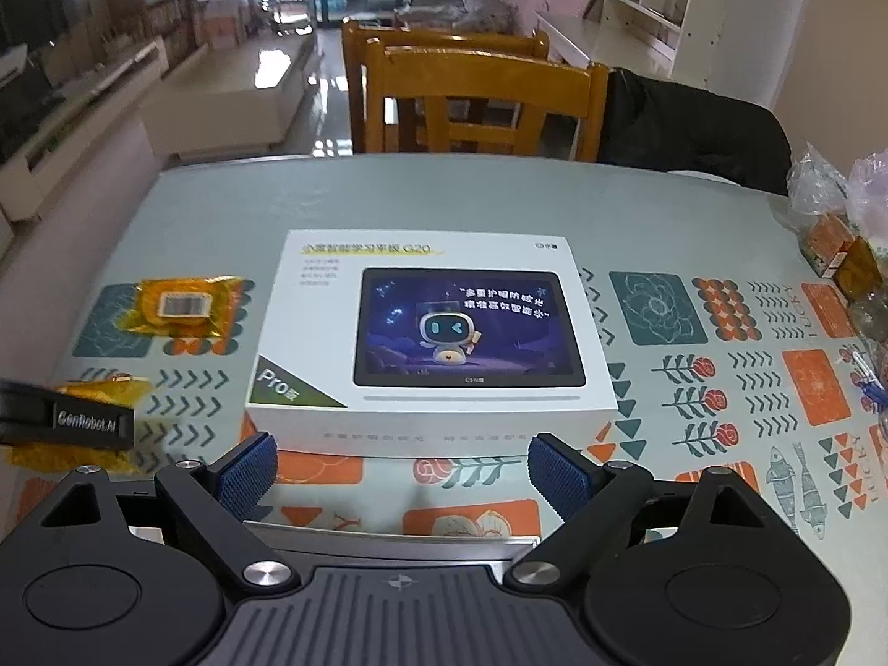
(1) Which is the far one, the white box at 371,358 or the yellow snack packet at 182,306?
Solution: yellow snack packet
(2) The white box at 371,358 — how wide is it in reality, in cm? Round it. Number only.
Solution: 25
